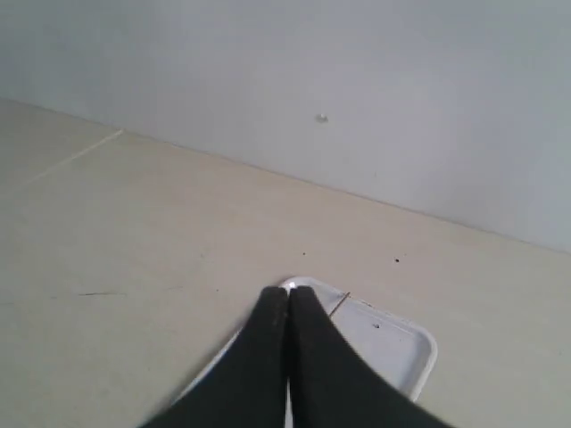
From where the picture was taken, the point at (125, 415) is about 0.434 m away.
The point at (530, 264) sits 0.561 m from the camera.
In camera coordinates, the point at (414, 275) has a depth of 0.556 m.
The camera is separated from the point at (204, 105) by 0.777 m.
